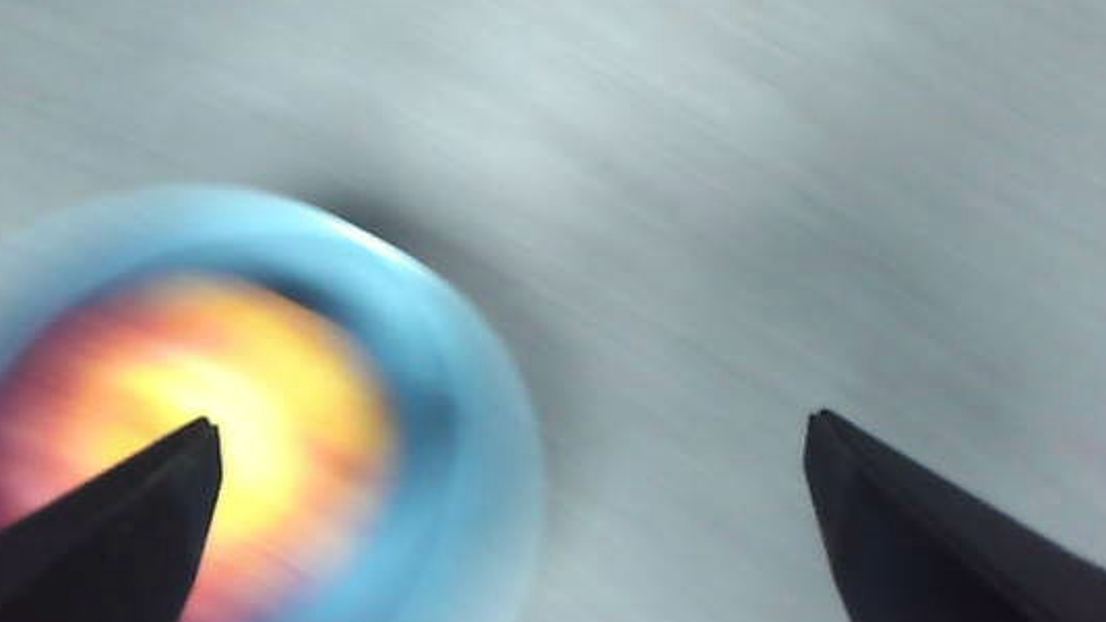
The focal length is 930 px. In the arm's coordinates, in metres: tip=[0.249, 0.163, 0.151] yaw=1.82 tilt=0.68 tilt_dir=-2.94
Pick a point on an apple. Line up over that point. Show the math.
Apple: at (267, 441)
Spot straight below the gripper: (497, 473)
Error right in the image ≈ -0.047 m
Error up in the image ≈ 0.005 m
Image right, in the arm's axes = (cos(yaw), sin(yaw)) = (cos(1.82), sin(1.82)) = (-0.247, 0.969)
Image up, in the arm's axes = (-sin(yaw), cos(yaw)) = (-0.969, -0.247)
Move = error right · image right + error up · image up = -0.047 · (-0.247, 0.969) + 0.005 · (-0.969, -0.247) = (0.007, -0.047) m
New position = tip + move = (0.249, 0.163) + (0.007, -0.047) = (0.256, 0.116) m
Length of the move = √(0.007² + (-0.047)²) = 0.048 m
Lined up before the move (within 0.02 m)? 0.048 ≥ 0.02, so no
